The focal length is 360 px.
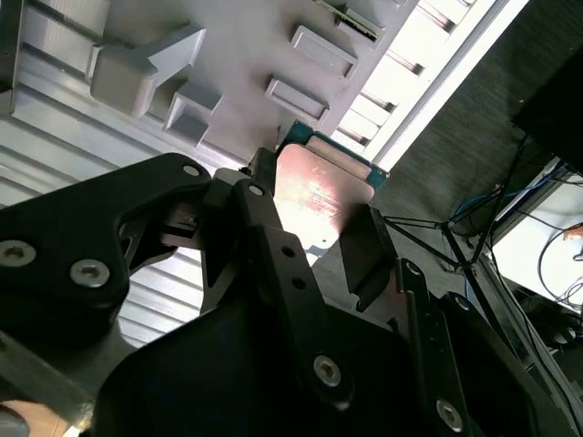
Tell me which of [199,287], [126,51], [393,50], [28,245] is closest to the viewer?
[28,245]

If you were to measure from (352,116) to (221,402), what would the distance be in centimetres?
31.9

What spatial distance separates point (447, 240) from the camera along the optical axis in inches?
48.56

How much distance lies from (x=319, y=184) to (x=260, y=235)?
6.4 cm

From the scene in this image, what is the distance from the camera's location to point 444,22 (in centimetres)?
29.6

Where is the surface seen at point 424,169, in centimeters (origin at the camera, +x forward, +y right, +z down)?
(129.6, 48.5, -16.9)

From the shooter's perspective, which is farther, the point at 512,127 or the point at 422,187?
the point at 422,187

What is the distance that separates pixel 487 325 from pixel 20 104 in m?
0.427

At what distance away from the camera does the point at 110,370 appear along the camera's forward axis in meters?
0.060

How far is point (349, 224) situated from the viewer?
156 mm

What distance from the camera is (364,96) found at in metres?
0.332

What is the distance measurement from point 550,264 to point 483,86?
0.737 m

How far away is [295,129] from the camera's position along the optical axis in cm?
13.5

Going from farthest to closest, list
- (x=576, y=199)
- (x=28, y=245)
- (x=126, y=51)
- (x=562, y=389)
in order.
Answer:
(x=576, y=199)
(x=562, y=389)
(x=126, y=51)
(x=28, y=245)

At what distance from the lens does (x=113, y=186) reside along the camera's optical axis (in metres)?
0.084

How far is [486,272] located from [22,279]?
1.183 metres

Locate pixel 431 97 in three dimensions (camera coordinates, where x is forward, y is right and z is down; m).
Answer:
(0.330, 0.130, -0.109)

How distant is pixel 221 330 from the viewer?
6.9 centimetres

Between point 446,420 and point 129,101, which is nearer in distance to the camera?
point 446,420

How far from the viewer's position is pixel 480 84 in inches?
43.76

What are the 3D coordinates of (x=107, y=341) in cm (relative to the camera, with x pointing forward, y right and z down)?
(6.4, -3.2, 2.2)

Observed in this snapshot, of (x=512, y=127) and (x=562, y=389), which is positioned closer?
(x=562, y=389)

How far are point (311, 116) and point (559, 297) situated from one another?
160.7 cm
